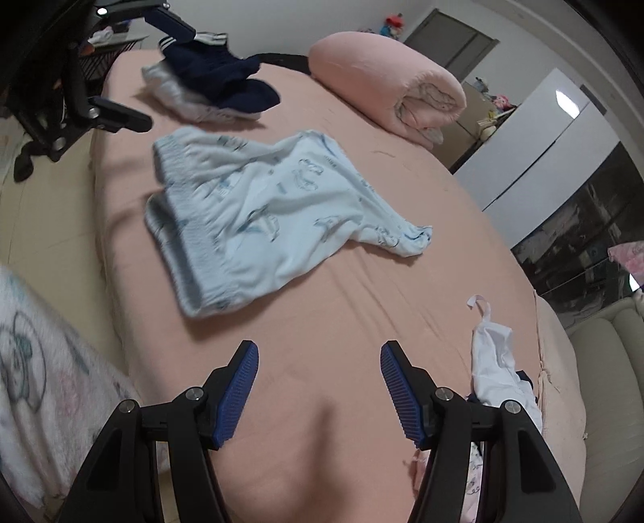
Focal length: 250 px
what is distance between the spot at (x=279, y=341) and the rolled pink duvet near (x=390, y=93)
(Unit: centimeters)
Somewhere around 90.4 cm.
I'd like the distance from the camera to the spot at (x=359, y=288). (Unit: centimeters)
It's about 22.6 cm away.
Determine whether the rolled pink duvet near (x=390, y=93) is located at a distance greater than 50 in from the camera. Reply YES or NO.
NO
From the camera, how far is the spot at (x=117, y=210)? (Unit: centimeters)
About 14.0 cm from the camera.
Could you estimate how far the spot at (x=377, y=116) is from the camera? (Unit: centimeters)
77.4 cm, roughly.
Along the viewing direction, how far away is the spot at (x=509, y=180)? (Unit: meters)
Estimated at 1.385 m.
